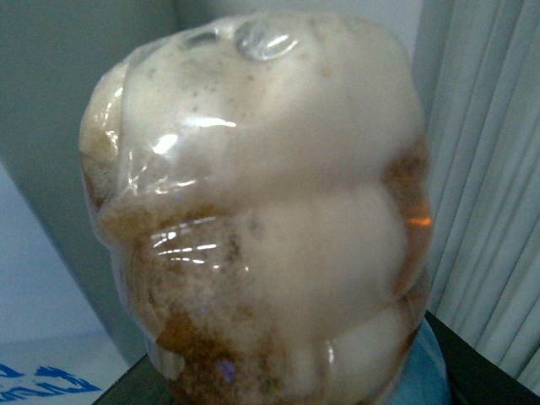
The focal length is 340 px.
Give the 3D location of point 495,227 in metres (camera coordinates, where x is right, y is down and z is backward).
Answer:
(0.308, 0.028, -0.454)

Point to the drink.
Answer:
(261, 211)

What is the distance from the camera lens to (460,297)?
0.573m

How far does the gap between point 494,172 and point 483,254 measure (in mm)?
126

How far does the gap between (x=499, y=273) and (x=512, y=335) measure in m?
0.094

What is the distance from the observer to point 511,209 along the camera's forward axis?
0.422 m

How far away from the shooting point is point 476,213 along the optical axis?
1.592 ft

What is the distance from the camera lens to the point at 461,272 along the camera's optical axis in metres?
0.550

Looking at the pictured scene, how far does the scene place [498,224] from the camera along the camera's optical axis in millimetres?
448

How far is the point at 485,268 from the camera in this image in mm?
489

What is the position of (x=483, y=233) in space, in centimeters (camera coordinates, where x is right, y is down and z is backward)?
(30.7, 3.9, -48.0)

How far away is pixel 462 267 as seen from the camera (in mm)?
544

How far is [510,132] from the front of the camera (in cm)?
40.3
